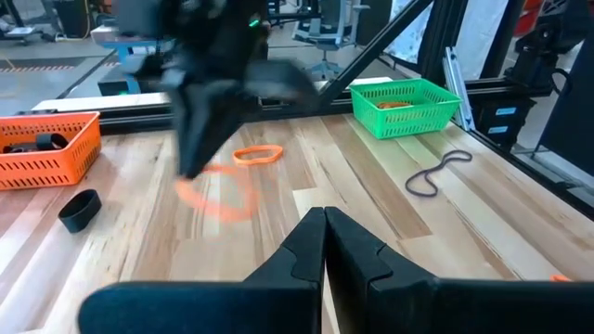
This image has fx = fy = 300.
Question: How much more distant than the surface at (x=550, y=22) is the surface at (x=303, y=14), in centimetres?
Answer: 113

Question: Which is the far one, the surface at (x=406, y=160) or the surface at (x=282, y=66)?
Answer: surface at (x=406, y=160)

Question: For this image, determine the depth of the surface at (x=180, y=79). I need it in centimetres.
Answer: 24

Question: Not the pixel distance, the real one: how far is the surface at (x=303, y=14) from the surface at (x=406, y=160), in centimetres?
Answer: 153

